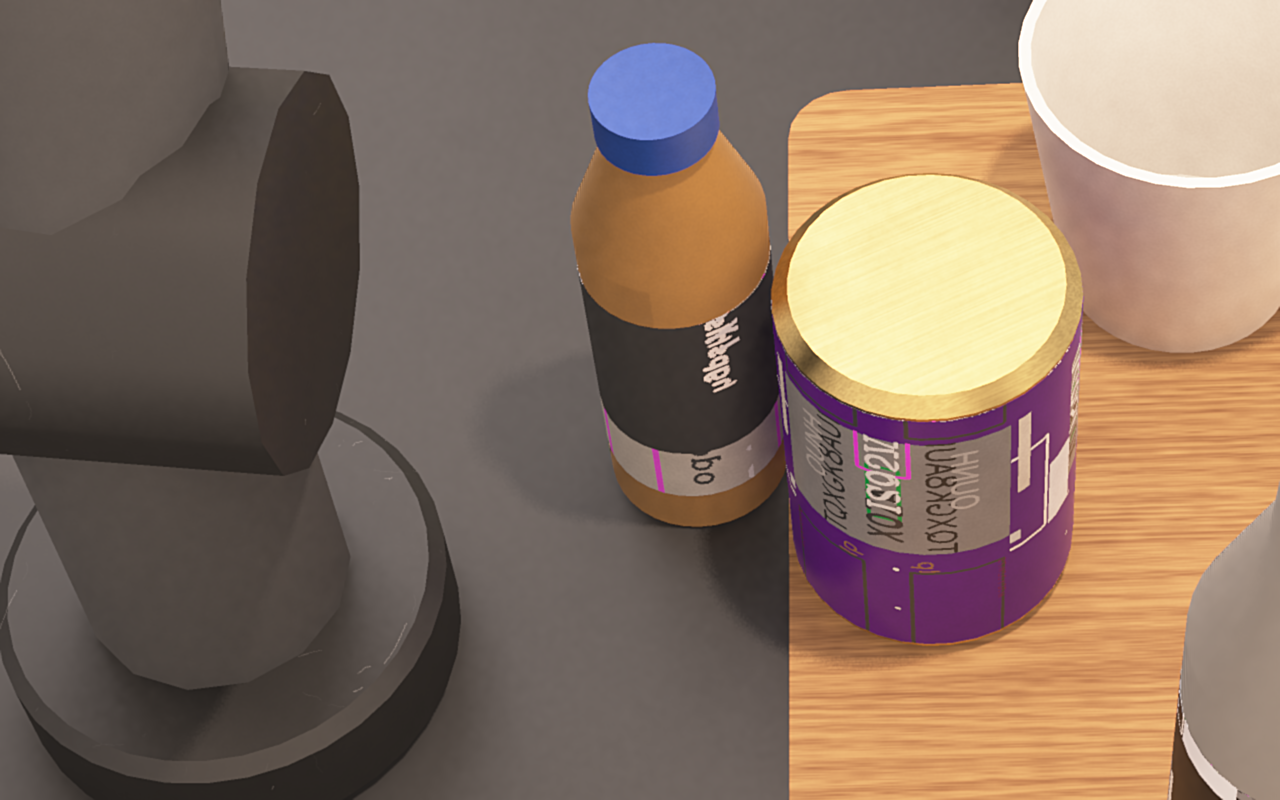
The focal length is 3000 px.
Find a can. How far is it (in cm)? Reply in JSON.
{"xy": [929, 404], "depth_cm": 69.4}
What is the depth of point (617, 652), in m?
0.791
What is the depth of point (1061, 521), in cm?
76.4
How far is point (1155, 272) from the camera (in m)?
0.792
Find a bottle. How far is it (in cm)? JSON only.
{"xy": [678, 293], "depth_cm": 72.7}
